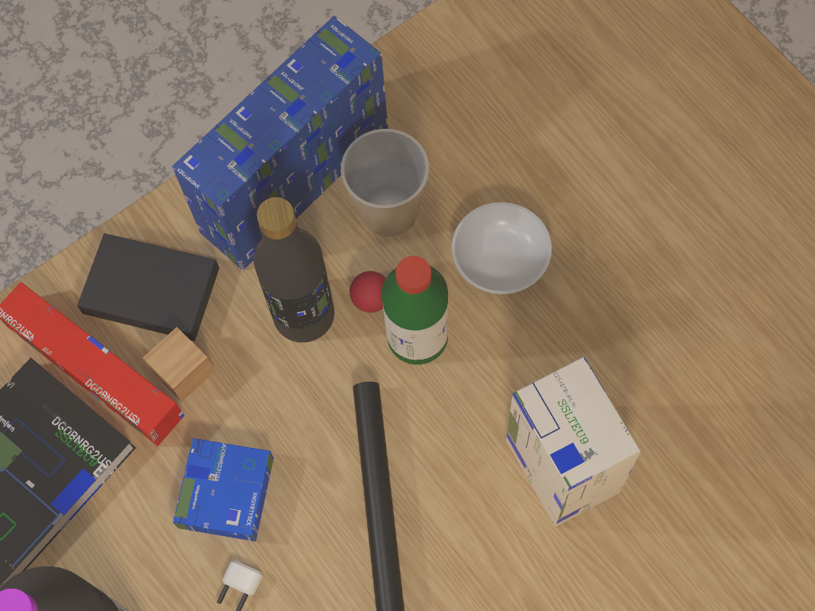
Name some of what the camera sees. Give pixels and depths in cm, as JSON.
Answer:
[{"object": "cup", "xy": [386, 180], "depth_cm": 137.0}]

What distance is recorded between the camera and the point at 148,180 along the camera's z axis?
206.9 cm

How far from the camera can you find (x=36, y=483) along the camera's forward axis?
4.138 feet

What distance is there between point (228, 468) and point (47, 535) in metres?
0.17

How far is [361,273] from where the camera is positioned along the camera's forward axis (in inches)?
51.85

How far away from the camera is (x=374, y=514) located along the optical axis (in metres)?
1.24

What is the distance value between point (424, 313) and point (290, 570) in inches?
10.47

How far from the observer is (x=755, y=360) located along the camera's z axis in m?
1.31

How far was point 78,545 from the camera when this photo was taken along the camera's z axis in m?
1.26

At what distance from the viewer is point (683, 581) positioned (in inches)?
48.67

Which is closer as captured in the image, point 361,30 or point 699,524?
point 699,524

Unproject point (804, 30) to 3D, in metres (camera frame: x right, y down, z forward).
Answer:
(0.609, -0.422, 2.128)

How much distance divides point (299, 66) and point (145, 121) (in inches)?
35.33

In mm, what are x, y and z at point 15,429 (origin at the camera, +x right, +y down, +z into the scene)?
(-362, 114, 1280)

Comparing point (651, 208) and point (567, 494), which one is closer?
point (567, 494)

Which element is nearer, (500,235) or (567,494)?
(567,494)

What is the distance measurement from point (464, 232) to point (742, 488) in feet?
1.16

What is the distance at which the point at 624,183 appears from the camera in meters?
1.38
